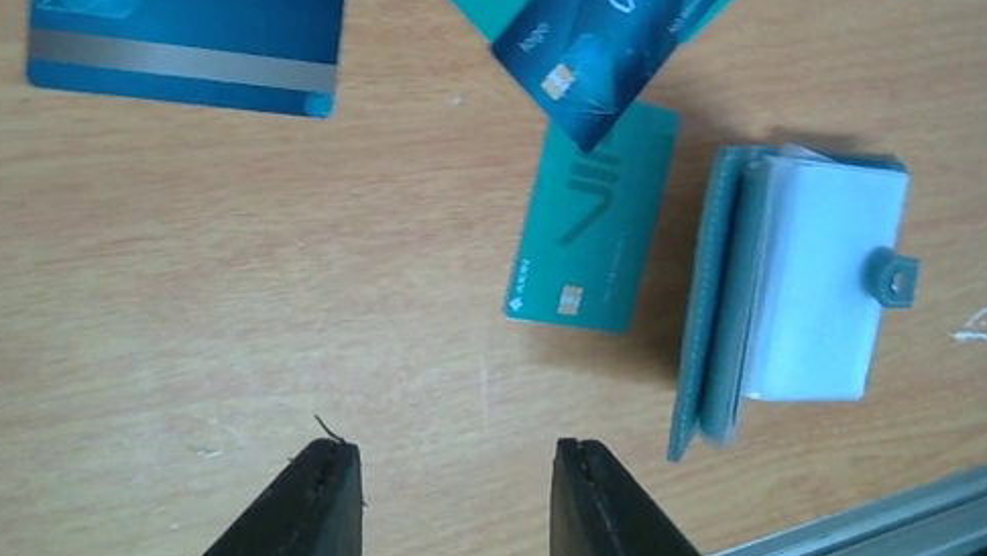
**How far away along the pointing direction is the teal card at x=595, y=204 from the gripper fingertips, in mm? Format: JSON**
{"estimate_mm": 189}

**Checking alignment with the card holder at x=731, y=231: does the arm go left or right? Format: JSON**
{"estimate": "right"}

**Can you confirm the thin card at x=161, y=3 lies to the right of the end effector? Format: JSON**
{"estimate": false}

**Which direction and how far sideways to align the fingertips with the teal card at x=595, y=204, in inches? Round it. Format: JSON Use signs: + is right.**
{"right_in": 2}

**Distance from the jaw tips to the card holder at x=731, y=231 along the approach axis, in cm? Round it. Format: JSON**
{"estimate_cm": 17}

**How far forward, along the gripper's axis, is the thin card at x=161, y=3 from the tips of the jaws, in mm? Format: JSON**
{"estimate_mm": 153}

